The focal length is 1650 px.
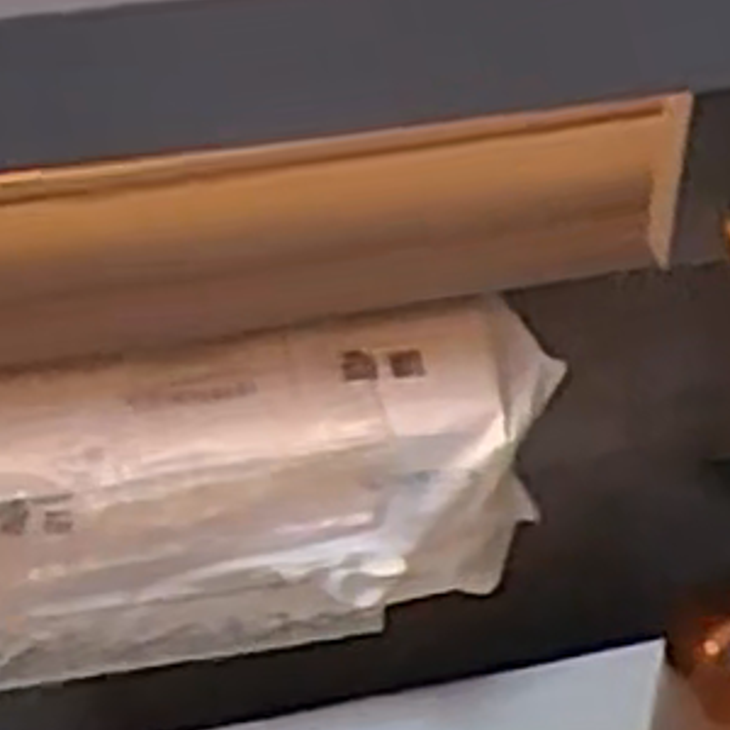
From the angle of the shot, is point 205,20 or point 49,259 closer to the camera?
point 205,20

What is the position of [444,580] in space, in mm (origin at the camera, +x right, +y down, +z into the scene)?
(31, 85, 651)

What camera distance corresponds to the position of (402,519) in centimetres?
59.9

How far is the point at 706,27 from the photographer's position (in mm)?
445

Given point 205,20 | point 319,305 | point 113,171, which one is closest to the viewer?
point 205,20

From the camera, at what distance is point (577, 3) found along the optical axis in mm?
436

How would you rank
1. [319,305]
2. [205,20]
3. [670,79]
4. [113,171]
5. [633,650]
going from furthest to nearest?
[633,650] > [319,305] > [113,171] > [670,79] > [205,20]

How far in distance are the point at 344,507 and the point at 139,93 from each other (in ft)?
0.686

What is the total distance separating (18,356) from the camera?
23.33 inches

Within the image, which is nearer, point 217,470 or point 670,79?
point 670,79

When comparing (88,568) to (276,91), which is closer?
(276,91)

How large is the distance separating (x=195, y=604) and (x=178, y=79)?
0.249 meters

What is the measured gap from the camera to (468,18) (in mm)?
434

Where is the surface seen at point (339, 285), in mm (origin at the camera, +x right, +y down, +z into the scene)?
(-9, -29, 604)

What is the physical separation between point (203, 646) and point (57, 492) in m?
0.105

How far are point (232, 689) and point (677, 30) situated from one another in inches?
17.63

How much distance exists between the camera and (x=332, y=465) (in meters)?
0.583

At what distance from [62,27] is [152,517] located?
8.48 inches

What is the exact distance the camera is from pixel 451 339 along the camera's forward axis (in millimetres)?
611

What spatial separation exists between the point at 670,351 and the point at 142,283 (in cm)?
26.4

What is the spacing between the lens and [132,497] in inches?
22.45

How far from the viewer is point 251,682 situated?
78.5 cm

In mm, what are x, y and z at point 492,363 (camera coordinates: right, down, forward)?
(47, 0, 607)
